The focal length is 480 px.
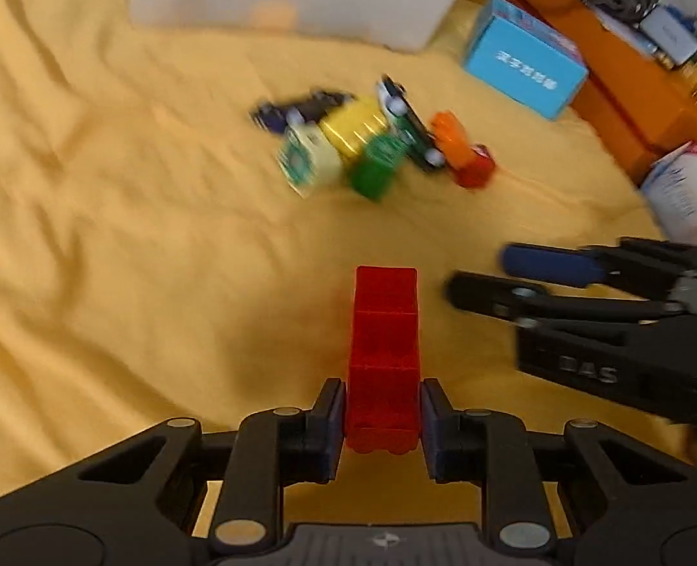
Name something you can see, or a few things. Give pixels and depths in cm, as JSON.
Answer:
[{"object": "red block", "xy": [385, 340], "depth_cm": 14.7}]

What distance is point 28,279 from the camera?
0.149 meters

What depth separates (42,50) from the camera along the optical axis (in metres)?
0.207

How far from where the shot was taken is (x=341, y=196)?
231 millimetres

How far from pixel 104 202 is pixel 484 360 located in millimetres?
179

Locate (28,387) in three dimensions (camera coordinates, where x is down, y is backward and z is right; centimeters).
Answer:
(3.4, -13.0, -10.6)

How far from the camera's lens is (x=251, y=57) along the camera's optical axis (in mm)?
268

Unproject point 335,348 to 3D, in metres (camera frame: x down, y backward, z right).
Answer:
(0.025, -0.187, -0.005)

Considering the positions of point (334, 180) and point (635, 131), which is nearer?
point (334, 180)

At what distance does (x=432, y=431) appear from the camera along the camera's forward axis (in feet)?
0.344

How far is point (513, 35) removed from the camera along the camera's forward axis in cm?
34.0

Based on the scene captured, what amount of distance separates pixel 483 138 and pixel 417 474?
0.237 metres

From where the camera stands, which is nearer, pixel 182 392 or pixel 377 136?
pixel 182 392

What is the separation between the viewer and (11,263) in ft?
0.491

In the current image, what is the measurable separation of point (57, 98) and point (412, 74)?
24.5cm

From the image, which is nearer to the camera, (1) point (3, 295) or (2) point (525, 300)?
(1) point (3, 295)

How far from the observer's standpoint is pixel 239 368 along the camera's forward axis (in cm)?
16.8

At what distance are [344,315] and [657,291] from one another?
5.68 inches
